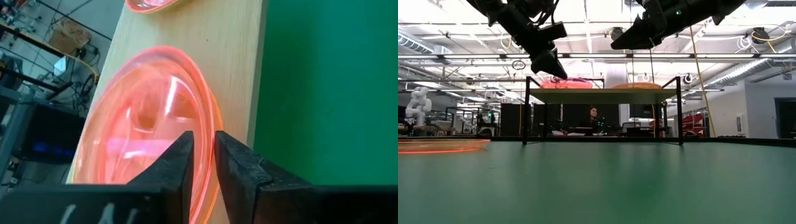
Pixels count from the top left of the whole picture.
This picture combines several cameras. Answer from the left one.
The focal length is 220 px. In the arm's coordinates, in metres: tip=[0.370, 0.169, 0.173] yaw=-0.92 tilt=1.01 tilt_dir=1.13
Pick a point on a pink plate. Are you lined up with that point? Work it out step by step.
Pink plate: pixel (148, 128)
Going straight down, the gripper lands at: (291, 185)
Gap right in the picture ≈ -0.067 m
Gap up in the picture ≈ 0.033 m
Picture right, in the arm's axes = (cos(yaw), sin(yaw)) = (cos(-0.92), sin(-0.92)) = (0.606, -0.796)
Picture up, in the arm's axes = (-sin(yaw), cos(yaw)) = (0.796, 0.606)
Move = gap right · picture right + gap up · picture up = -0.067 · (0.606, -0.796) + 0.033 · (0.796, 0.606) = (-0.014, 0.073) m
Target = tip + move = (0.370, 0.169) + (-0.014, 0.073) = (0.356, 0.242) m
Length of the move = √((-0.014)² + 0.073²) = 0.074 m
Lined up (within 0.02 m)? 0.074 ≥ 0.02, so no
